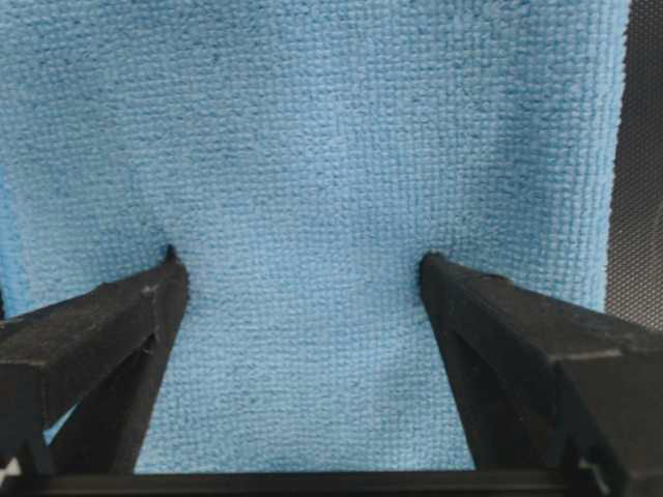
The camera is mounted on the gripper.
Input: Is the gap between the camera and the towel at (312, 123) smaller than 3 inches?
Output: No
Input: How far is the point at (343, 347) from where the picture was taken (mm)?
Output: 162
